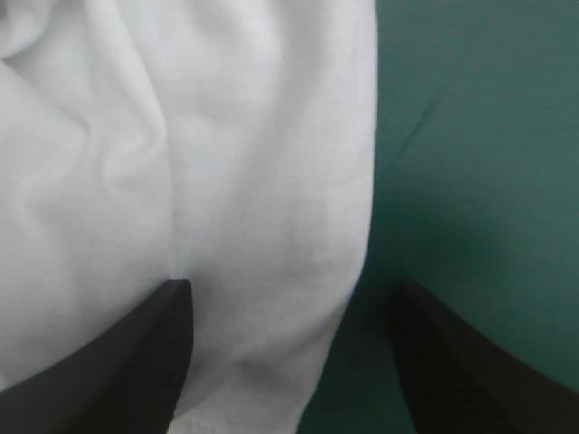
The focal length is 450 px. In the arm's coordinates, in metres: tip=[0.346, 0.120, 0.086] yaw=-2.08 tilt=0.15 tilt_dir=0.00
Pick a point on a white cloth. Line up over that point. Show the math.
White cloth: at (226, 180)
Spot straight below the gripper: (293, 313)
Error right in the picture ~ -0.019 m
Error up in the picture ~ 0.035 m
Picture right, in the arm's axes = (cos(yaw), sin(yaw)) = (cos(-2.08), sin(-2.08)) = (-0.487, -0.873)
Picture up, in the arm's axes = (-sin(yaw), cos(yaw)) = (0.873, -0.487)
Move = error right * picture right + error up * picture up = -0.019 * (-0.487, -0.873) + 0.035 * (0.873, -0.487) = (0.040, 0.000) m
Target = tip + move = (0.346, 0.120) + (0.040, 0.000) = (0.386, 0.120) m
Length of the move = sqrt(0.040**2 + 0.000**2) = 0.040 m
Already lined up (within 0.02 m)? 0.040 >= 0.02, so no
